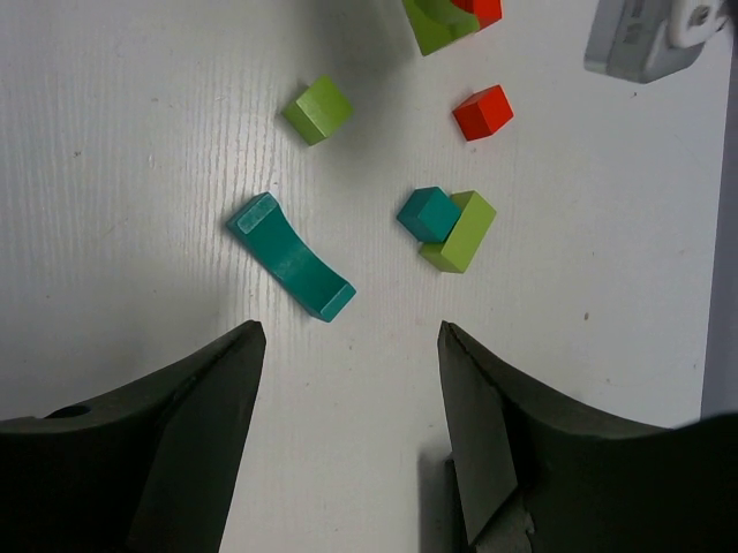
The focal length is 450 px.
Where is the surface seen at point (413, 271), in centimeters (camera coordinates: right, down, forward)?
(3.0, -0.8, 30.5)

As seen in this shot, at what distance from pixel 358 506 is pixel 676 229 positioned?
41.2 cm

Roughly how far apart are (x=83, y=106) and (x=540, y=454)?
0.24 metres

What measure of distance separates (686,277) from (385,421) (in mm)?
381

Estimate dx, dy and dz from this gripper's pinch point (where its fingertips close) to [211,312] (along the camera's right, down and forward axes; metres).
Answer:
(-0.079, -0.001, 0.095)

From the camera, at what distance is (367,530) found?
304 millimetres

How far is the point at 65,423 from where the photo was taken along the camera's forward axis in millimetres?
66

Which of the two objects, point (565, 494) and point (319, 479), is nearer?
point (565, 494)

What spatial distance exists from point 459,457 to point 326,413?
0.17 m

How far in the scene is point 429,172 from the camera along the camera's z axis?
305mm

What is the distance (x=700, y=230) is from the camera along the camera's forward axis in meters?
0.48

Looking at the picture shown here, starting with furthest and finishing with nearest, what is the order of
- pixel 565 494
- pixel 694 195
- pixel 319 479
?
pixel 694 195 > pixel 319 479 > pixel 565 494

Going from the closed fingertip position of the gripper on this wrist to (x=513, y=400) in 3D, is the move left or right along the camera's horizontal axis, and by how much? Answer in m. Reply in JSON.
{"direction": "right", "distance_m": 0.033}

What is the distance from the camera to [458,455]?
0.12 meters

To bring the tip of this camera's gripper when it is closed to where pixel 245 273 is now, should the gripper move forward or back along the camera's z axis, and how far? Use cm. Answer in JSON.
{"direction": "forward", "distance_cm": 10.2}

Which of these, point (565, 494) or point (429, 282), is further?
point (429, 282)

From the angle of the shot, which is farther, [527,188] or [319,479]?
[527,188]

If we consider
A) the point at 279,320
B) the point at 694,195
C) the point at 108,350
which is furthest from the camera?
the point at 694,195

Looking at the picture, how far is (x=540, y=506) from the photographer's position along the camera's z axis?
0.07 m

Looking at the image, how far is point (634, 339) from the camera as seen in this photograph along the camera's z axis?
437 millimetres

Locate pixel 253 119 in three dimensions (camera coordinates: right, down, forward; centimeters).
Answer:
(-6.4, -9.0, 24.6)

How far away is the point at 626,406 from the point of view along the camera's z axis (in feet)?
1.44

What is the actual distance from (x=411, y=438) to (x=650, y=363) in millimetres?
294

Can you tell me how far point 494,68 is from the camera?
32.5 centimetres

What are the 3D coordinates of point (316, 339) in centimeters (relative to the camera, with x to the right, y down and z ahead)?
(-3.2, 3.4, 27.5)

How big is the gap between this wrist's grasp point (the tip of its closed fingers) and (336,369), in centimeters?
14.0

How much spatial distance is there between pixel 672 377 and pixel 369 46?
1.493 ft
